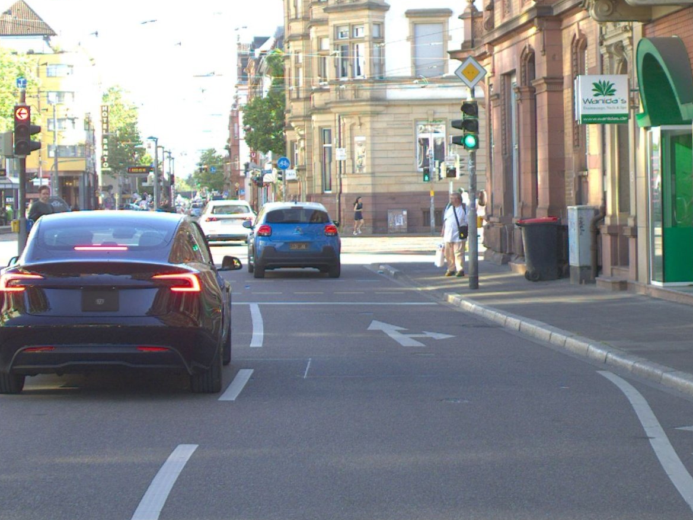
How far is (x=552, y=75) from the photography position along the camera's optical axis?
39.1 meters

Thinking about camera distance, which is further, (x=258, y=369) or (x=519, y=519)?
(x=258, y=369)

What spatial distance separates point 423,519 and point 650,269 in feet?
69.2

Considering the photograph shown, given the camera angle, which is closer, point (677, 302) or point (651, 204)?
point (677, 302)

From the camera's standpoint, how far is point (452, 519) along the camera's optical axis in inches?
386

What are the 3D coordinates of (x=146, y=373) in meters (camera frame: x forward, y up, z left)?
(15.01, -0.83, 1.47)

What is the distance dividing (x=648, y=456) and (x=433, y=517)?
8.63ft

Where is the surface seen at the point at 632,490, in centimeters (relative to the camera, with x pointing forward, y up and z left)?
(1079, -122, -152)

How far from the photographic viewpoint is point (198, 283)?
15.2 m

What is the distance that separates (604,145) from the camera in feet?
116

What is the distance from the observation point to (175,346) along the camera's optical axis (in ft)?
49.6

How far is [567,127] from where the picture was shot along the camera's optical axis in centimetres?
3632

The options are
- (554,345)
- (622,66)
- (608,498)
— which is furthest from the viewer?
(622,66)

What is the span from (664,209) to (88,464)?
18489 mm

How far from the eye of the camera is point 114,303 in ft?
49.3

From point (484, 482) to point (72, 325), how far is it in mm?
4902

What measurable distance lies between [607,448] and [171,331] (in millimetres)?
3795

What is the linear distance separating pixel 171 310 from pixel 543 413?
9.35 ft

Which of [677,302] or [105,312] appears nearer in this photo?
[105,312]

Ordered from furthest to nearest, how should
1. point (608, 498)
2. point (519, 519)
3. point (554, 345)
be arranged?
point (554, 345), point (608, 498), point (519, 519)

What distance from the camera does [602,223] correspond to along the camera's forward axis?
108 ft

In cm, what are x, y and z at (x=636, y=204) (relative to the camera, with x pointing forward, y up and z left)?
(3188, 86, -456)

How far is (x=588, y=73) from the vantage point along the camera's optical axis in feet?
117
